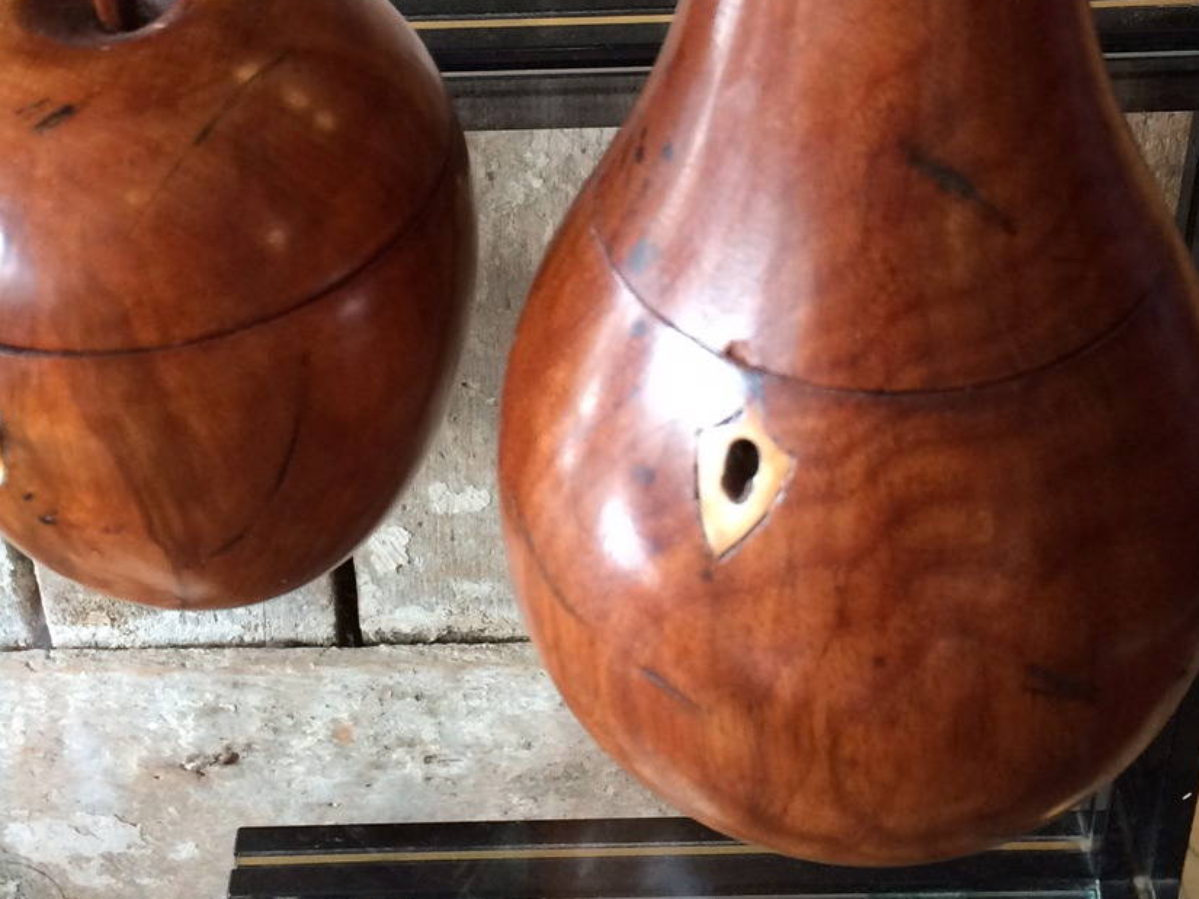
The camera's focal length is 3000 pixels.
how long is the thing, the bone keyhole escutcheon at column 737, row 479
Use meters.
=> 0.019m.
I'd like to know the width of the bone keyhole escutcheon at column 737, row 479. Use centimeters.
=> 1.1cm.
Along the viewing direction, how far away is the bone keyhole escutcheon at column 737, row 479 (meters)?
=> 0.374m.
